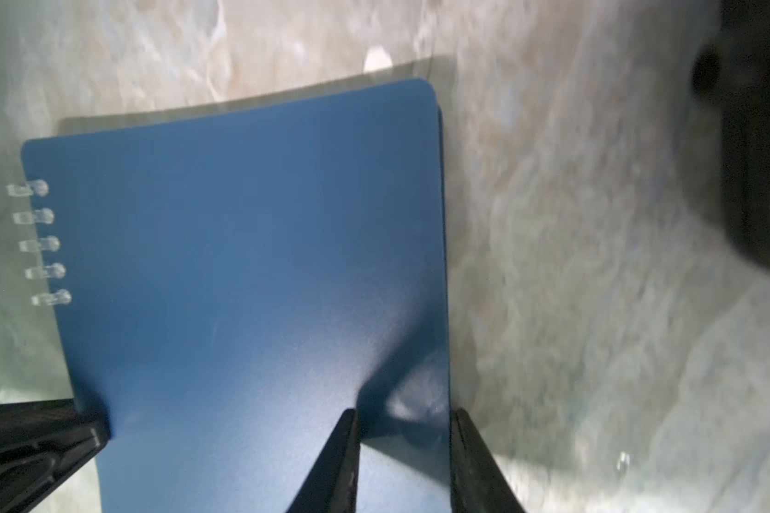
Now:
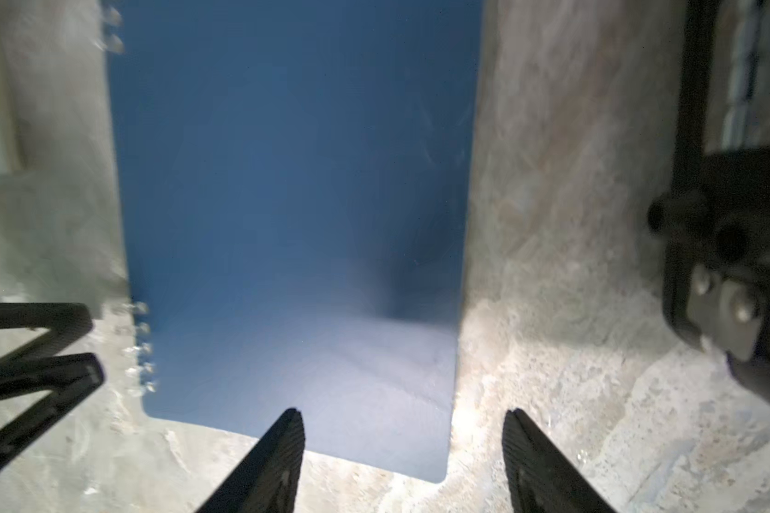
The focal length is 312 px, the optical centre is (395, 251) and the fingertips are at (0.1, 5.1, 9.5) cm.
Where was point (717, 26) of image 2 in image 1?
out of view
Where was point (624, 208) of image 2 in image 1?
[651, 99]
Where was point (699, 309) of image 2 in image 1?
out of view
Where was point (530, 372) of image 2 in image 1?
[539, 348]
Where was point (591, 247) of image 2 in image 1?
[609, 164]
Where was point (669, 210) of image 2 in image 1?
[730, 51]
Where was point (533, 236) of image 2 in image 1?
[526, 159]
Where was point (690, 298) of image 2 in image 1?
out of view
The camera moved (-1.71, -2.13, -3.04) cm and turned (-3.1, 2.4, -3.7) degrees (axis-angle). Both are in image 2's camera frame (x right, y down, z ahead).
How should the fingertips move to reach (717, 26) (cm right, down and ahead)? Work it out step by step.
Same point in image 1: out of view, so can't triangulate
Estimated depth ≈ 7.8 cm
Right of the camera ≈ 8.0 cm
Down from the camera ≈ -5.3 cm
Offset = (right, down, depth) − fingertips = (8.0, -5.3, 7.8) − (0.1, 5.1, 9.5) = (7.9, -10.4, -1.7) cm
If I closed now, would that point be between the fingertips? no
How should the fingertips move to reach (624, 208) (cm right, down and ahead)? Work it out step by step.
Same point in image 1: (651, 99)
Lens distortion: small
Corrected for the turn = (651, 99) rotated by (3.1, -2.4, 3.7) degrees = (646, 100)
Disparity in y = 100 − 208 = -108 px
Pixels from centre = 100 − 251 = -151 px
Depth = (focal length × move down − pixels from centre × move ahead) ÷ disparity = (312 × (-2.13) − (-151) × (-3.04)) ÷ (-108) = (-664.56 − 459.04) ÷ (-108) = -1123.6 ÷ (-108) = 10.4 cm
Right of the camera = (x − centre x) × depth ÷ focal length = (624 − 395) × 10.4 ÷ 312 = 7.6 cm
Down from the camera = (y − centre y) × depth ÷ focal length = (208 − 251) × 10.4 ÷ 312 = -1.4 cm
Offset = (right, down, depth) − fingertips = (7.6, -1.4, 10.4) − (0.1, 5.1, 9.5) = (7.5, -6.5, 0.9) cm
If I closed now, would that point be between the fingertips? no
